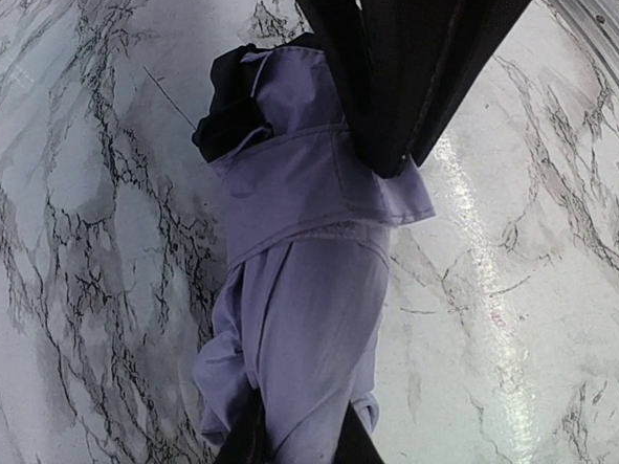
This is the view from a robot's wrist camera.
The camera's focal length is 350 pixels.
1. wrist camera vertical offset from the tool axis to the lavender fabric located at 310,215
Report lengths in centimetres. A rough figure will do. Reply in plain English.
In the eye-in-hand camera, the up/down gap between the gripper's aim and the lavender fabric located at 310,215 is 5cm up.
